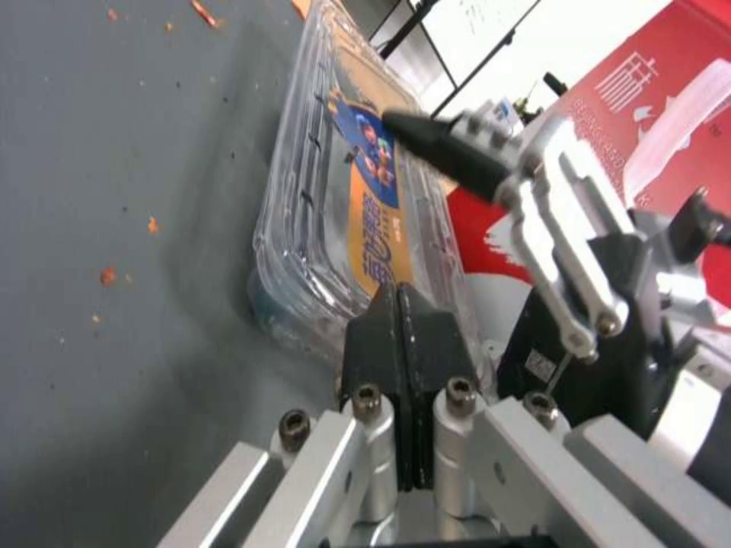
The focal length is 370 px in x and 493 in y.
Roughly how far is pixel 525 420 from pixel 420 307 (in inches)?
2.11

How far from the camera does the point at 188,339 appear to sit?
0.370 feet

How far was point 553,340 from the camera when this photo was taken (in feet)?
0.505

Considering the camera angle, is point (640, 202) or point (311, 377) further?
point (640, 202)

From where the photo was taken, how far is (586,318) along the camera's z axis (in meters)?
0.131

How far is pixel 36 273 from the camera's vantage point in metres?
0.087

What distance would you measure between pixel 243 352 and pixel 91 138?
0.069 metres

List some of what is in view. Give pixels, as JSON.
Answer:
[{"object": "label", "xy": [374, 213]}]

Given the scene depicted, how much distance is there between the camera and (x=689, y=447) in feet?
0.415

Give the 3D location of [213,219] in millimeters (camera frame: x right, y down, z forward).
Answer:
(-59, -17, 144)

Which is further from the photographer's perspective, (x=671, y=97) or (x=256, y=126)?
(x=671, y=97)

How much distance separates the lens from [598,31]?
2622mm

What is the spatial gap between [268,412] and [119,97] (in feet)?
0.327

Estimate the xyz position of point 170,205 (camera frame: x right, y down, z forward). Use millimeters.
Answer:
(-68, -19, 129)

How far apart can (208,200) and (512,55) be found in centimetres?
299.8

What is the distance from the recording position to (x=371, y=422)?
0.090 m

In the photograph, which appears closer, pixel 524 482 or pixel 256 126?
pixel 524 482

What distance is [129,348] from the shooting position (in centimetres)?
9.7
